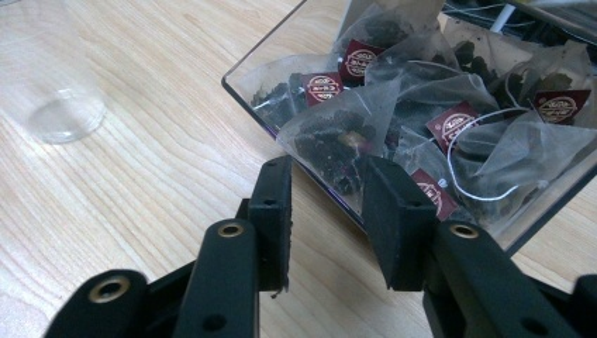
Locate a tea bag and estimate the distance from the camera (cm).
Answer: (338, 144), 12.4 cm
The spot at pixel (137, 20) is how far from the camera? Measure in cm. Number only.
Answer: 29.5
